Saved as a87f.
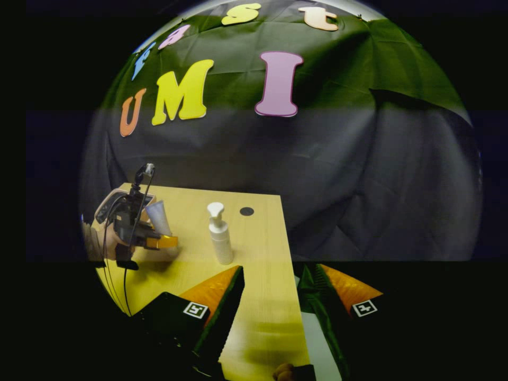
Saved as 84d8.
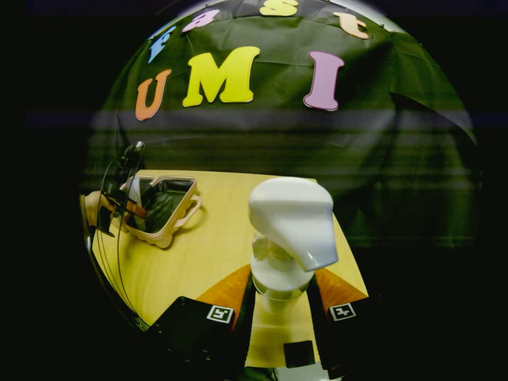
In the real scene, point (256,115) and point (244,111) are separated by 6.1 cm, point to point.
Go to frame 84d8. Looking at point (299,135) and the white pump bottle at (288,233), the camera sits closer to the white pump bottle at (288,233).
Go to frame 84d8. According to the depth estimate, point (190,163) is 89.3 cm from the camera.
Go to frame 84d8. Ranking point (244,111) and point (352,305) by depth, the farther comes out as point (244,111).
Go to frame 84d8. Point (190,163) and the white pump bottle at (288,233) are 91.8 cm apart.
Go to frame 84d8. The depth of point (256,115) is 72.2 cm.
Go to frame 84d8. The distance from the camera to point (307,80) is 59.5 cm.
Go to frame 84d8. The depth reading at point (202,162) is 88.5 cm.
